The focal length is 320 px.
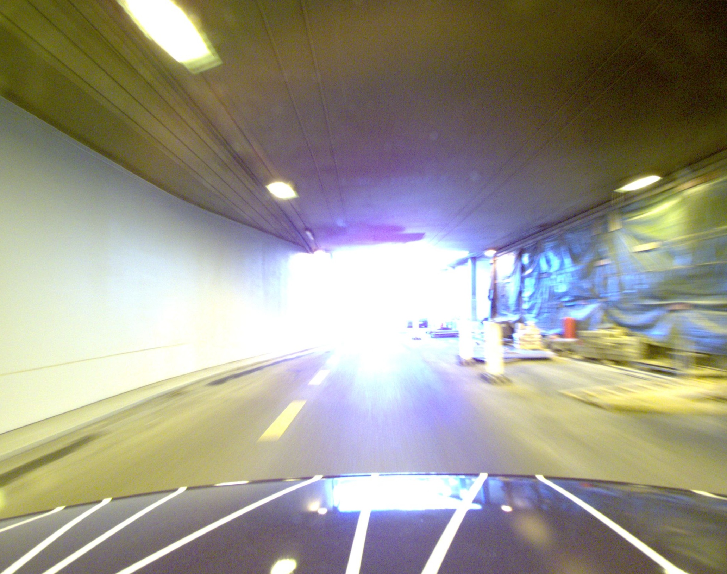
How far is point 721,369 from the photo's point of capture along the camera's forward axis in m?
5.92

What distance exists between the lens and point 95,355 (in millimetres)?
5640

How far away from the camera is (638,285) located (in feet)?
26.2

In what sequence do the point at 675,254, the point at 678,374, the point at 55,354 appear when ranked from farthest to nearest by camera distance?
the point at 675,254 → the point at 678,374 → the point at 55,354

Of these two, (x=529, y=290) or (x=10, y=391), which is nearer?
(x=10, y=391)

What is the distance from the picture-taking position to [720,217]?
20.4ft

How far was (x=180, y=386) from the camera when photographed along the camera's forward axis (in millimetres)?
7253

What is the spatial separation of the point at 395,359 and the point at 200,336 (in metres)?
5.99

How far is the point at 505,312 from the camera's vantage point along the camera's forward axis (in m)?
15.5

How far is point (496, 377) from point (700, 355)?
4.17 m

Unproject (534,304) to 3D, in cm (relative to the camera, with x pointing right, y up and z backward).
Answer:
(705, -74, -1284)

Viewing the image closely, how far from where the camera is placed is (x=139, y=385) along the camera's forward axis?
6.59m

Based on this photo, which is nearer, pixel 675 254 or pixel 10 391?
pixel 10 391

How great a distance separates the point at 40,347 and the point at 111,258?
197cm

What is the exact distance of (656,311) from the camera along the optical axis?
7.46m

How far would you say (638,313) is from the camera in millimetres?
7955

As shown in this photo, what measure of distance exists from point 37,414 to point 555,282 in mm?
13818

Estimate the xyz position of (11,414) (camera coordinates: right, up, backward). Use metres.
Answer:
(-4.61, -1.68, -4.26)

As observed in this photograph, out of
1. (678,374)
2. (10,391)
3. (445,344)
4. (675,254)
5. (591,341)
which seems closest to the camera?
(10,391)

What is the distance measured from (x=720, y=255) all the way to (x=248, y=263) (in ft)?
38.6

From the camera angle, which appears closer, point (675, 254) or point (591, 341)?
point (675, 254)

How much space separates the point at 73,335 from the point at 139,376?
5.57 feet

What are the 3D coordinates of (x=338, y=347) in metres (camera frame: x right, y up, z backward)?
(-1.17, -2.88, -15.03)
